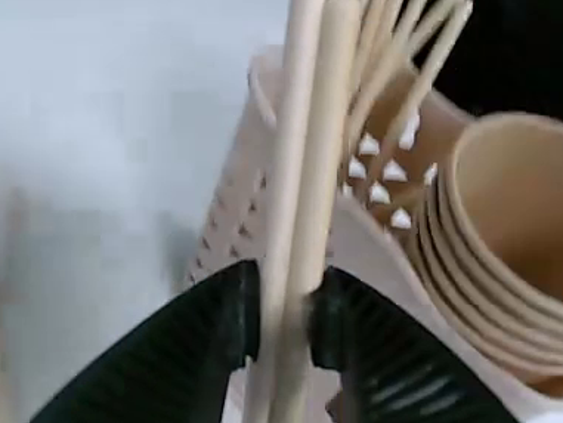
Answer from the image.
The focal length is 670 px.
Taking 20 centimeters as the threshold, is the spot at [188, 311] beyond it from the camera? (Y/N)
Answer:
N
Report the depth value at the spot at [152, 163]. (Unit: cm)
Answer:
38.6 centimeters
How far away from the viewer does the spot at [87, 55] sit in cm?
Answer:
41.7 centimeters
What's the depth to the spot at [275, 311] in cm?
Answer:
13.8 centimeters
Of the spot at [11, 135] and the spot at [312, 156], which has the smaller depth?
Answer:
the spot at [312, 156]
